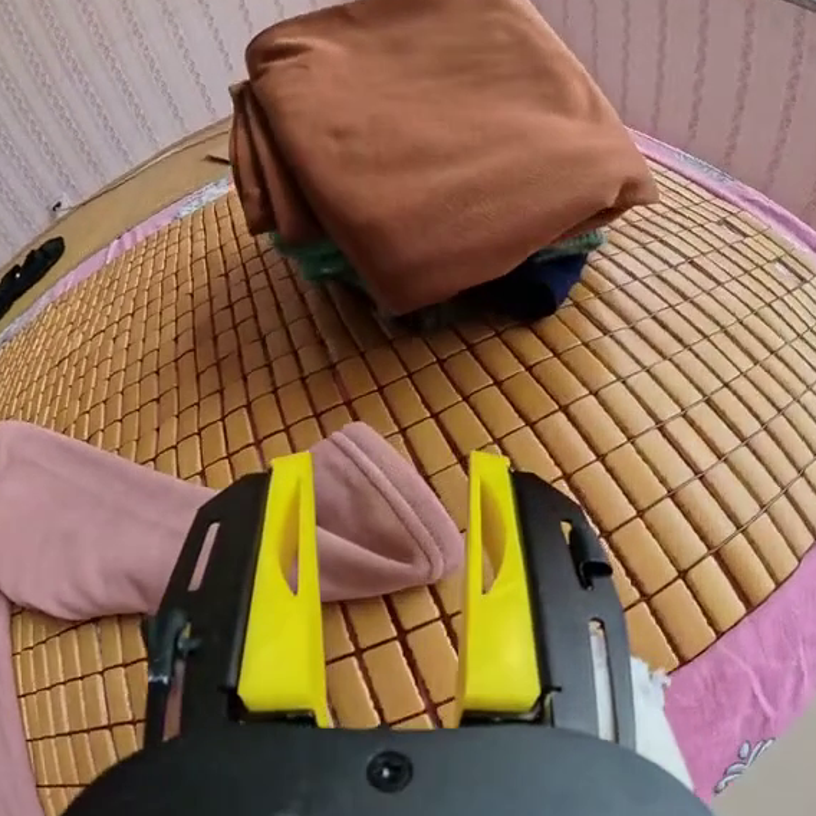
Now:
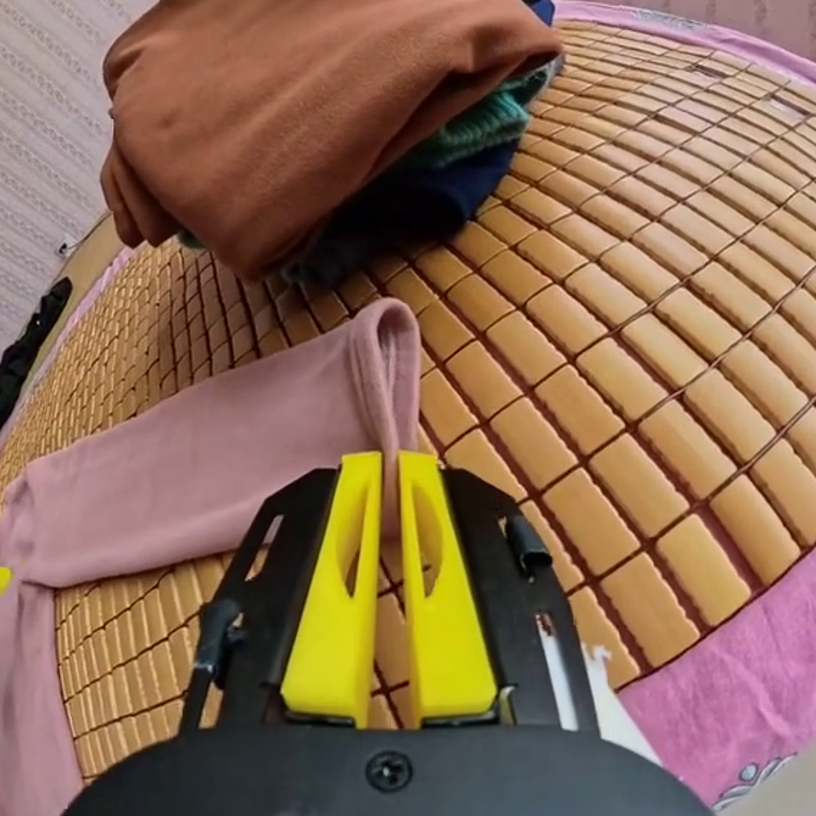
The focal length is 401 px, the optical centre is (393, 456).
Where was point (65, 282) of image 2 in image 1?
[57, 241]
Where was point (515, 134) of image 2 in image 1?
[590, 249]
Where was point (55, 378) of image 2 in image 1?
[37, 338]
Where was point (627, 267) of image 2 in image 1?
[666, 380]
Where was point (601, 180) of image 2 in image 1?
[649, 306]
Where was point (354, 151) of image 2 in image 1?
[523, 242]
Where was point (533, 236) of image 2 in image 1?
[600, 339]
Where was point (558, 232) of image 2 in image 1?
[618, 339]
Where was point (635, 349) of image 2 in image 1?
[672, 441]
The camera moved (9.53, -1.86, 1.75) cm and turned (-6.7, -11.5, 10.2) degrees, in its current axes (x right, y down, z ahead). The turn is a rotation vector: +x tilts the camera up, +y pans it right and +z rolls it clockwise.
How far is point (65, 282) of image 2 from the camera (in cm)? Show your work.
In image 1: (57, 241)
Lens distortion: too large to triangulate
Estimated depth ≈ 78.4 cm
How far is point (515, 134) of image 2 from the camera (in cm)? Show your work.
In image 1: (590, 249)
Lens distortion: too large to triangulate
Estimated depth ≈ 20.2 cm
